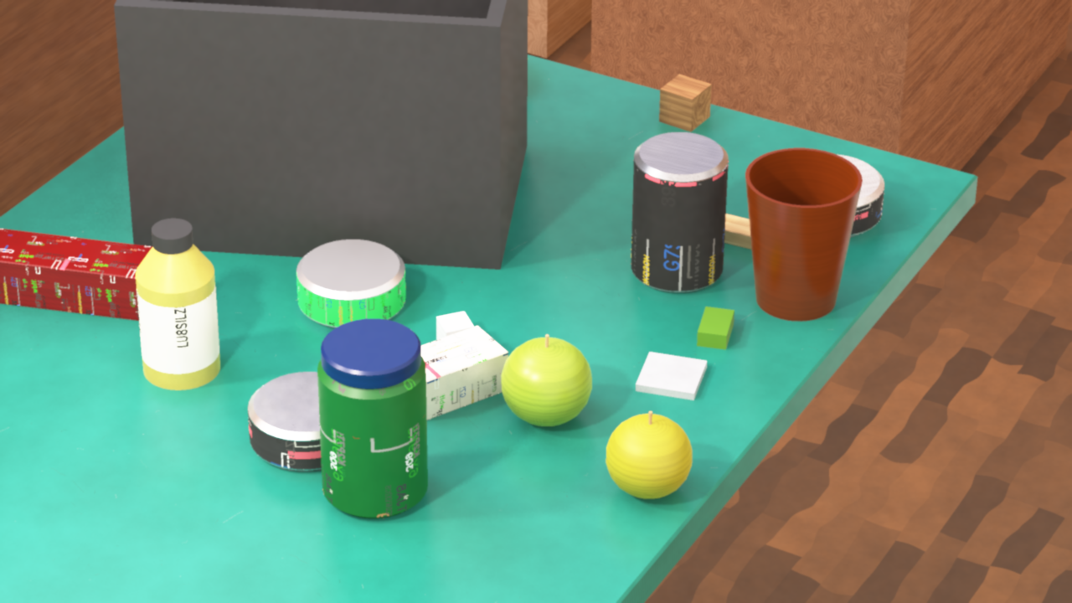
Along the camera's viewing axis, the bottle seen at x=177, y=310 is 2.17 meters out.
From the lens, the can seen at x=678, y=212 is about 2.28 meters away.
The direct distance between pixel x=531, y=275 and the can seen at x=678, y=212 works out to 0.14 meters.
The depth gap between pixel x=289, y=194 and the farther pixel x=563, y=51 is 2.21 meters.
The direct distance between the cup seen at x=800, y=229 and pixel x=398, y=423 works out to 0.39 meters.
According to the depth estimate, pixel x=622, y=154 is 2.51 meters from the camera.
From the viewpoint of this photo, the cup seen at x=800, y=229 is 2.23 meters away.
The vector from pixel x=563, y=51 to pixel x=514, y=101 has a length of 2.17 meters.
